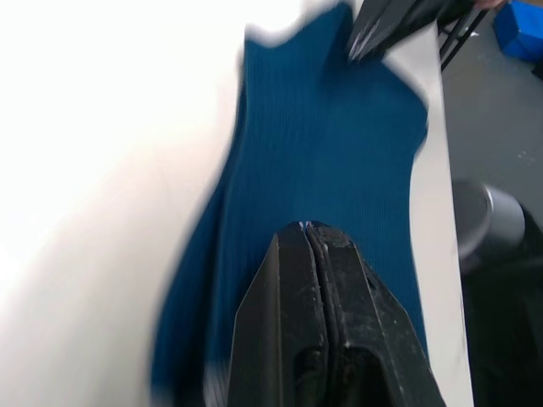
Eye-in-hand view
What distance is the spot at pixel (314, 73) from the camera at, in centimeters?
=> The spot at pixel (314, 73) has a depth from the camera of 15.5 cm.
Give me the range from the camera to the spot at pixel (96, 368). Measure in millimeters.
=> Relative to the camera, the spot at pixel (96, 368) sits at a depth of 101 mm.
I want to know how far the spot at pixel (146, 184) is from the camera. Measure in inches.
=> Relative to the camera, the spot at pixel (146, 184) sits at a depth of 5.3 in.
